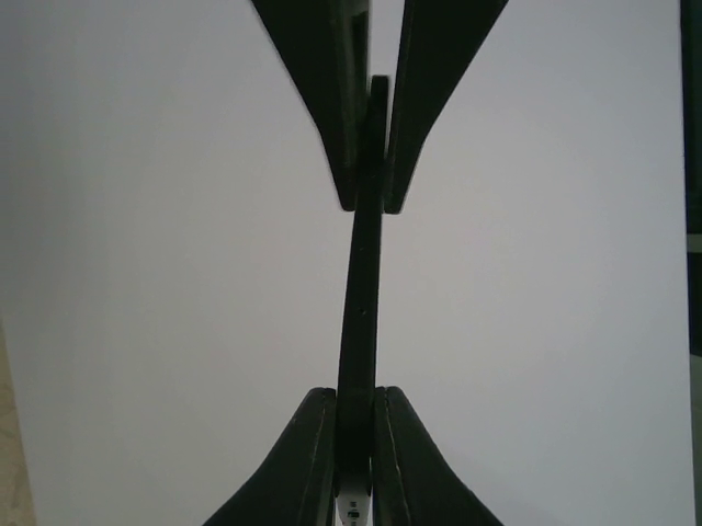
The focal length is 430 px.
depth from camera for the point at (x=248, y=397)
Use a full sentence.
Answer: Along the camera's viewing axis, the point at (x=248, y=397) is 54.8 cm out.
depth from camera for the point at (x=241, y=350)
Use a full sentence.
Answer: Along the camera's viewing axis, the point at (x=241, y=350) is 54.3 cm out.
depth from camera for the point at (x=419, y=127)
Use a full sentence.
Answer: Along the camera's viewing axis, the point at (x=419, y=127) is 11.4 cm out.
